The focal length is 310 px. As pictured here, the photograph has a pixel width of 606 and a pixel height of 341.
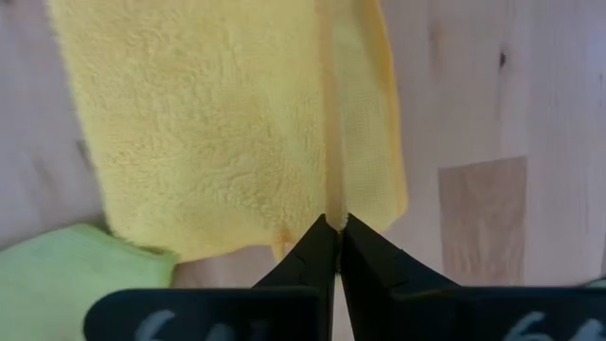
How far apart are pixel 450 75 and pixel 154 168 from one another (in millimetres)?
150

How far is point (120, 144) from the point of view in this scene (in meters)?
0.149

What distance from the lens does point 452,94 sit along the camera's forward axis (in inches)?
5.78

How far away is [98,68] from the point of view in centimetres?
14.0

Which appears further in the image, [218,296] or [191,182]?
[191,182]

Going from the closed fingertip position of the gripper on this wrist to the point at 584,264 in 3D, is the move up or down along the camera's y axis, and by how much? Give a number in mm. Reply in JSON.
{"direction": "down", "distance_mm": 33}

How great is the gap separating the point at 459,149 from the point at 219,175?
0.122m

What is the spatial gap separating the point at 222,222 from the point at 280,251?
34 mm

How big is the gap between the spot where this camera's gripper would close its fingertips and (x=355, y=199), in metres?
0.050

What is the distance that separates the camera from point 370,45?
138 mm

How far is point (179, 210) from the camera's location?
0.157 meters

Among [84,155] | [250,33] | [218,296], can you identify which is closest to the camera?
[218,296]

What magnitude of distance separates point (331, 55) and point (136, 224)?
0.425ft

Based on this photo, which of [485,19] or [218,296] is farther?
[485,19]

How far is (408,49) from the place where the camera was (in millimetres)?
141

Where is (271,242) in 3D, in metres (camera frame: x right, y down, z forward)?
(-0.018, 0.036, 0.161)

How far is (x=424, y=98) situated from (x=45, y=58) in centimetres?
18.0

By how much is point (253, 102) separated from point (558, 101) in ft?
0.484

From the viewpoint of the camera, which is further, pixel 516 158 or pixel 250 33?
pixel 516 158

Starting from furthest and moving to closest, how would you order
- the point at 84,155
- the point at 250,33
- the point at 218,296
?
the point at 84,155 > the point at 250,33 > the point at 218,296

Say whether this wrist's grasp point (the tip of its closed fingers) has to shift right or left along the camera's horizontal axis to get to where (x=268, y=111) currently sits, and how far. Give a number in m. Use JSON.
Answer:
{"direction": "left", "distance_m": 0.028}

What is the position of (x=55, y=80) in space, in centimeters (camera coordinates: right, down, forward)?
(-12.0, -4.4, 14.5)

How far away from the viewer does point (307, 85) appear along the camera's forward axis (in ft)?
0.462

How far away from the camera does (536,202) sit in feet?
0.537

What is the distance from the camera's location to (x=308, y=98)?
14.2 cm

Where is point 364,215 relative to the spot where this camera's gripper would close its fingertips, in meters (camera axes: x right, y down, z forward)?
(0.020, 0.003, 0.049)

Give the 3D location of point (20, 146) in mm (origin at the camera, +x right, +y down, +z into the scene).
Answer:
(-146, -14, 155)
